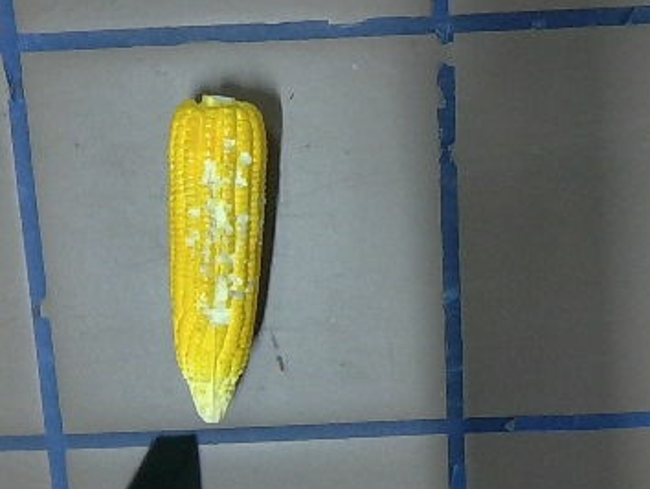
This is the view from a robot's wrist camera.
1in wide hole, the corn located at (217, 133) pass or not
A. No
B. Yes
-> A. No
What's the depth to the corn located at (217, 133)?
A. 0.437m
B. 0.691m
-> A. 0.437m
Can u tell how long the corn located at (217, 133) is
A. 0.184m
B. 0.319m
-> A. 0.184m
